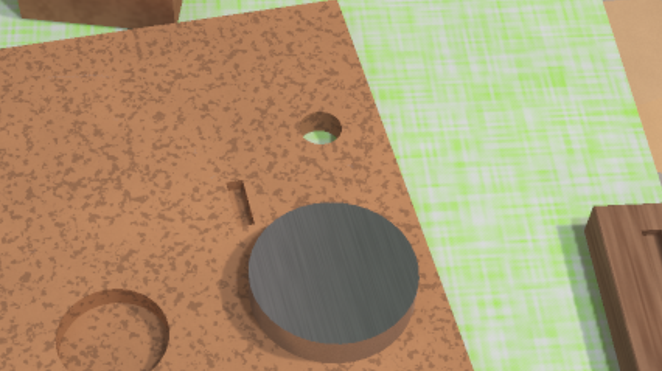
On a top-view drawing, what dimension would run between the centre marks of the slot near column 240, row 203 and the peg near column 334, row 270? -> About 0.05 m
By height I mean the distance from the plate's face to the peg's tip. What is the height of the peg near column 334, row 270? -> About 0.01 m
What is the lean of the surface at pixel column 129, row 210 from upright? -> About 90°
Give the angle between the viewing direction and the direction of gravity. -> About 38°
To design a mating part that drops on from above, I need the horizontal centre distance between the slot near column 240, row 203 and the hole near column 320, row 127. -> About 0.04 m
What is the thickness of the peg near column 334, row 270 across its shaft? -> About 0.05 m
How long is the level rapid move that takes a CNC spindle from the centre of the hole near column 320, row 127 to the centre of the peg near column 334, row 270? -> About 0.07 m
